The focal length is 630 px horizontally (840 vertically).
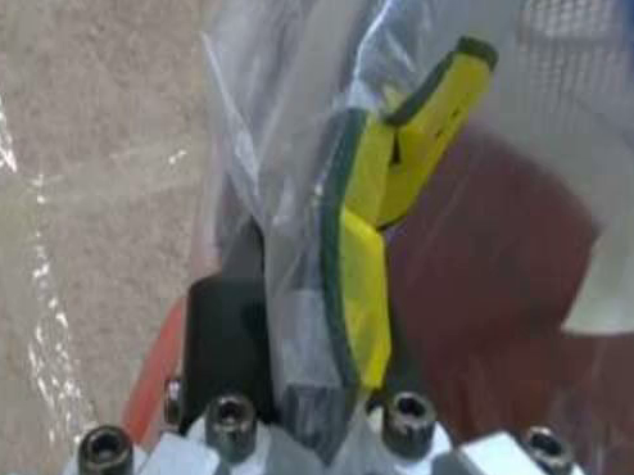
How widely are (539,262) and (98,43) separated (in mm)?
542

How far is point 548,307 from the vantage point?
0.738 ft

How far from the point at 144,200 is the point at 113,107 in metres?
0.085

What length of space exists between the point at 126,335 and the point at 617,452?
1.350 feet

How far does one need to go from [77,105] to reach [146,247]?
13.1 cm

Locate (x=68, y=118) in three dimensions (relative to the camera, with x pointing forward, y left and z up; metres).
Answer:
(0.590, 0.242, 0.088)

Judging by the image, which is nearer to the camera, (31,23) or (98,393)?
(98,393)

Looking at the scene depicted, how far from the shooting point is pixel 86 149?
588 millimetres

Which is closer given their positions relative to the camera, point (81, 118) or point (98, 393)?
point (98, 393)

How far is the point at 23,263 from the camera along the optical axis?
1.690 feet

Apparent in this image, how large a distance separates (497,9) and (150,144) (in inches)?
21.80

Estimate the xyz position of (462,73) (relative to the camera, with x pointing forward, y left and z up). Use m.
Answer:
(0.108, -0.023, 0.020)

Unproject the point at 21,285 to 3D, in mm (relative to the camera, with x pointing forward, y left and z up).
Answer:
(507, 252, -30)

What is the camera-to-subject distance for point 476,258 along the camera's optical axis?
22.1 centimetres

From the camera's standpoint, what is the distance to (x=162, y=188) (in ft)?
2.013

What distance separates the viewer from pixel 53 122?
0.581 meters

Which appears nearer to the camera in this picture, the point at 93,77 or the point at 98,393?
the point at 98,393

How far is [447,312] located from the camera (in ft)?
0.741

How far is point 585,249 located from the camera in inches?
8.63

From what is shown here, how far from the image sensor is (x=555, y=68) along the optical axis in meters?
0.197

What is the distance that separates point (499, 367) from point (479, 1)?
0.144 metres
